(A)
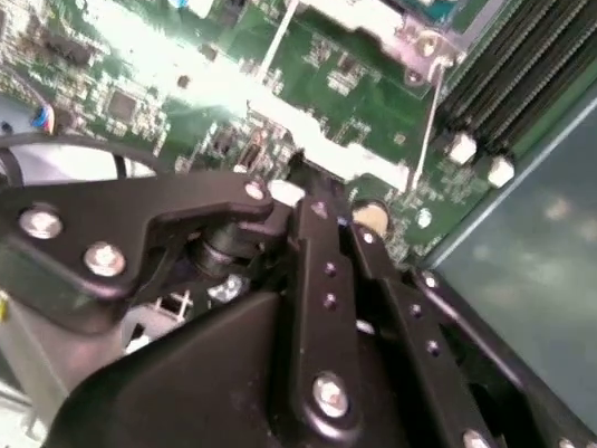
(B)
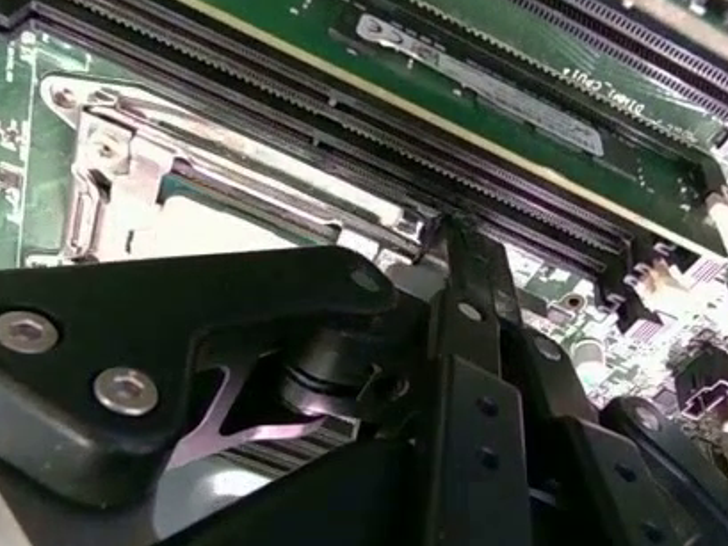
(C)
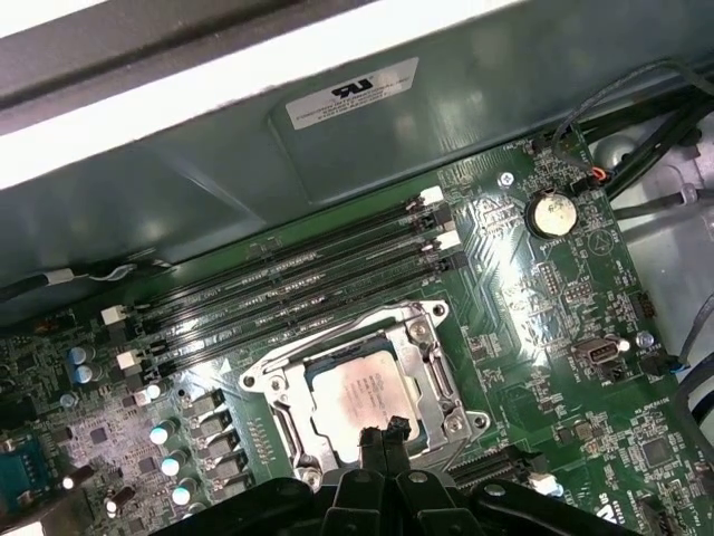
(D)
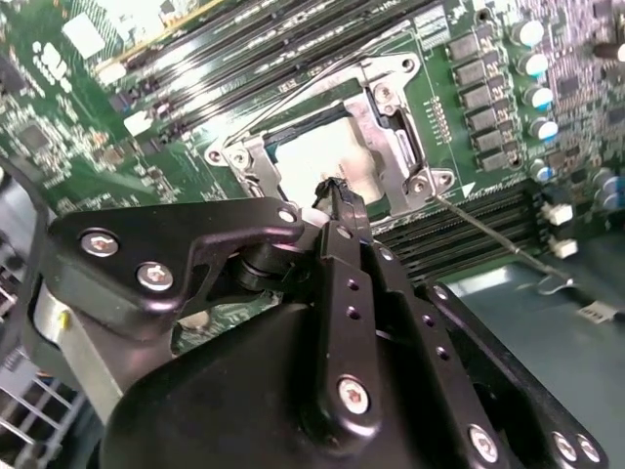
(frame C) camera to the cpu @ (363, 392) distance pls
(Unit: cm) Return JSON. {"answer_cm": 20.1}
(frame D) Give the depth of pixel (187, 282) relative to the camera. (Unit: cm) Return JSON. {"answer_cm": 7.7}
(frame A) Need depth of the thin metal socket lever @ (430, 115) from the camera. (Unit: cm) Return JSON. {"answer_cm": 18.0}
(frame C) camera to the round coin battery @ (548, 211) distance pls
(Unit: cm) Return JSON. {"answer_cm": 20.6}
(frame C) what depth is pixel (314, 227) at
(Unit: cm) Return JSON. {"answer_cm": 21.0}
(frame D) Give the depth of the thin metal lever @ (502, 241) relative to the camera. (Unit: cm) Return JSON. {"answer_cm": 20.0}
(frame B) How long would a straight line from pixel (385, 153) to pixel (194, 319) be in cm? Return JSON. {"answer_cm": 7.5}
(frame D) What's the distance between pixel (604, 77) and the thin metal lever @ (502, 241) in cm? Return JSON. {"answer_cm": 8.4}
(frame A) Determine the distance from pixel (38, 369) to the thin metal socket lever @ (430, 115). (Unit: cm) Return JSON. {"answer_cm": 16.1}
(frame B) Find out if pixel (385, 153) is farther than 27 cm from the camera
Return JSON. {"answer": false}
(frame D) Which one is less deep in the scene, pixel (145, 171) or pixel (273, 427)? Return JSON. {"answer": "pixel (273, 427)"}
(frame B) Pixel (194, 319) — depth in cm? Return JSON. {"answer_cm": 9.0}
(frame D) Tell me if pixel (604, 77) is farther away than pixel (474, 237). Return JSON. {"answer": false}
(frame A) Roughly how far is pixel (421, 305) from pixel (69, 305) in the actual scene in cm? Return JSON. {"answer_cm": 7.3}
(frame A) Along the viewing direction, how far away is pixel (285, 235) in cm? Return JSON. {"answer_cm": 11.8}
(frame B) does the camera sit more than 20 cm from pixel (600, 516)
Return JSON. {"answer": false}
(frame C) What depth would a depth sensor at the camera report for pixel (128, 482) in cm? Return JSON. {"answer_cm": 20.6}
